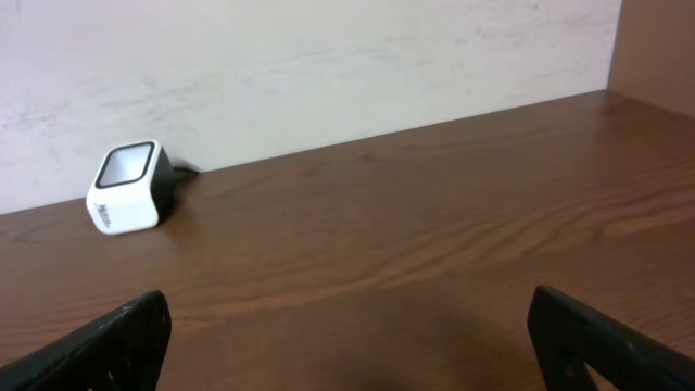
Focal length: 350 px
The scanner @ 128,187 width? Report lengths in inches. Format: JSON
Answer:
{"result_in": 4.9}
